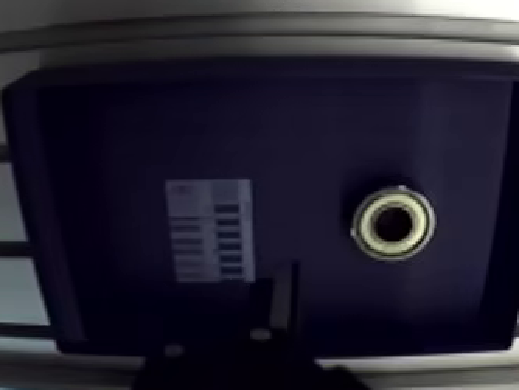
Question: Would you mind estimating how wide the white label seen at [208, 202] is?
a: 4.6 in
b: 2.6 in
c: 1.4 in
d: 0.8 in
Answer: c

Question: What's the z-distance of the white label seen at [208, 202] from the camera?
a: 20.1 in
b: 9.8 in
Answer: b

